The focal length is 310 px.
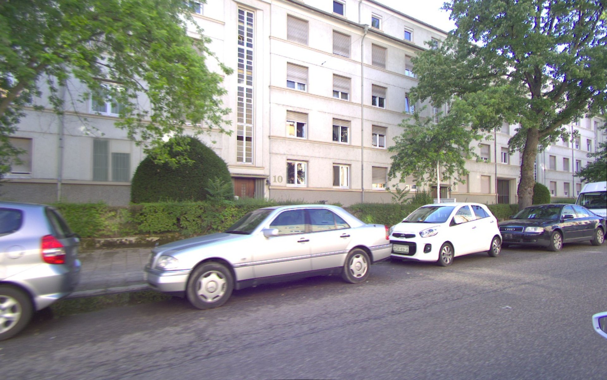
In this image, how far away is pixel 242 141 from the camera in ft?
74.6

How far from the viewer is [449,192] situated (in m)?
27.9

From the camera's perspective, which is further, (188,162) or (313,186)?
(313,186)

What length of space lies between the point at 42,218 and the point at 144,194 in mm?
7336

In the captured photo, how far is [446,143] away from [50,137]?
1847 centimetres

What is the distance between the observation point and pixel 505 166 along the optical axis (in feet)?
108

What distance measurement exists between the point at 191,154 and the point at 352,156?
13566 millimetres

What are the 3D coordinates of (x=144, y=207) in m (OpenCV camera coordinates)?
(-4.96, 0.46, 9.58)

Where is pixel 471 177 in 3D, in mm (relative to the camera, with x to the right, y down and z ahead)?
(15780, -1355, 29687)

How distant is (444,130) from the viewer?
45.7 feet

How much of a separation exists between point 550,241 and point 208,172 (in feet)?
37.2

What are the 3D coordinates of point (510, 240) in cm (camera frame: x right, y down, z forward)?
(732, 167, 1114)

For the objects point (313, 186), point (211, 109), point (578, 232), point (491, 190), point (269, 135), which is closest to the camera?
point (211, 109)

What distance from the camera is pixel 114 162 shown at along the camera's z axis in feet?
49.9

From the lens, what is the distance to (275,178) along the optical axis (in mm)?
19396

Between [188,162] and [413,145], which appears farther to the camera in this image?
[413,145]

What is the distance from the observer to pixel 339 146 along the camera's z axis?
2188 cm

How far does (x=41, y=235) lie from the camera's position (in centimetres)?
365

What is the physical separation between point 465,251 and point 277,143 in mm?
13231

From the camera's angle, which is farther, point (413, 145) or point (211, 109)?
point (413, 145)

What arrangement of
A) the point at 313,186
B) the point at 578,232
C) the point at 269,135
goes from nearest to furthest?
the point at 578,232
the point at 269,135
the point at 313,186

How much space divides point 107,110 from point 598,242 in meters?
20.5

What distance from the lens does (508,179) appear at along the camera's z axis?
1330 inches
